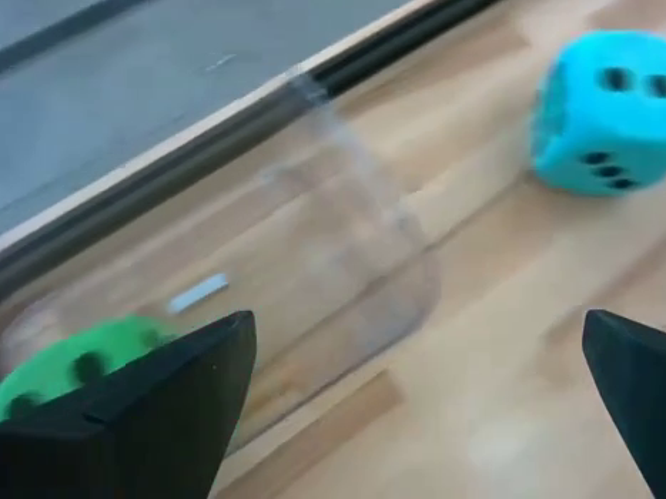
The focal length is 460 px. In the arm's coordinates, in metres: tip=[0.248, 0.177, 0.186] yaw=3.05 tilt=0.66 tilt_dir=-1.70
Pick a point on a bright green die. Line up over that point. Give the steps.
Bright green die: pixel (99, 350)
Going straight down, the gripper lands at: (389, 368)
Gap right in the picture ≈ -0.142 m
Gap up in the picture ≈ 0.004 m
Picture right, in the arm's axes = (cos(yaw), sin(yaw)) = (cos(3.05), sin(3.05)) = (-0.996, 0.091)
Picture up, in the arm's axes = (-sin(yaw), cos(yaw)) = (-0.091, -0.996)
Move = gap right * picture right + gap up * picture up = -0.142 * (-0.996, 0.091) + 0.004 * (-0.091, -0.996) = (0.141, -0.017) m
Goal = tip + move = (0.248, 0.177) + (0.141, -0.017) = (0.389, 0.160) m
Length of the move = sqrt(0.141^2 + (-0.017)^2) = 0.142 m
Lined up already (within 0.02 m)? 0.142 >= 0.02, so no
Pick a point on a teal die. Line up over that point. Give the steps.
Teal die: pixel (619, 114)
Going straight down, the gripper lands at: (389, 368)
Gap right in the picture ≈ 0.132 m
Gap up in the picture ≈ 0.140 m
Picture right, in the arm's axes = (cos(yaw), sin(yaw)) = (cos(3.05), sin(3.05)) = (-0.996, 0.091)
Picture up, in the arm's axes = (-sin(yaw), cos(yaw)) = (-0.091, -0.996)
Move = gap right * picture right + gap up * picture up = 0.132 * (-0.996, 0.091) + 0.140 * (-0.091, -0.996) = (-0.144, -0.127) m
Goal = tip + move = (0.248, 0.177) + (-0.144, -0.127) = (0.104, 0.050) m
Length of the move = sqrt((-0.144)^2 + (-0.127)^2) = 0.192 m
Lined up already (within 0.02 m)? 0.192 >= 0.02, so no
